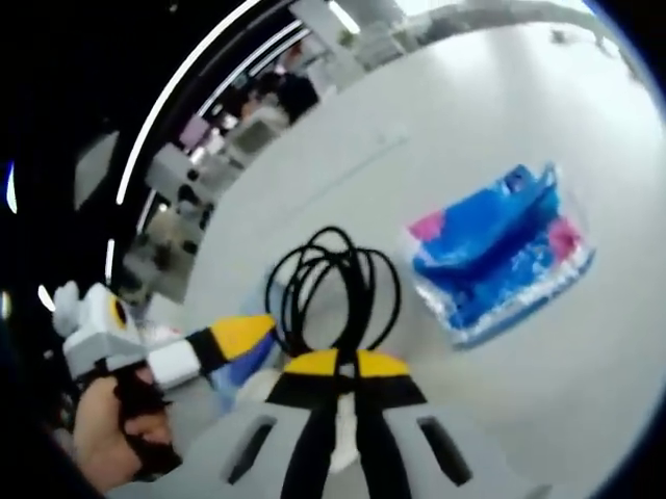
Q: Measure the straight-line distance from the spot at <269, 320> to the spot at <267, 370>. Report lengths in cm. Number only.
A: 4.8
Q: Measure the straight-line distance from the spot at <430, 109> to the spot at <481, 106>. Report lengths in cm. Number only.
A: 8.7
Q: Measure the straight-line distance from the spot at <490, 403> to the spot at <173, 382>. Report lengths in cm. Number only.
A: 18.8
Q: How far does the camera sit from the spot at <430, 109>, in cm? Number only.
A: 27.5
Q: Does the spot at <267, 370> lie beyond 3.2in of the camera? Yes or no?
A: yes
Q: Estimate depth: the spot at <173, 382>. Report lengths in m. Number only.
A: 0.080
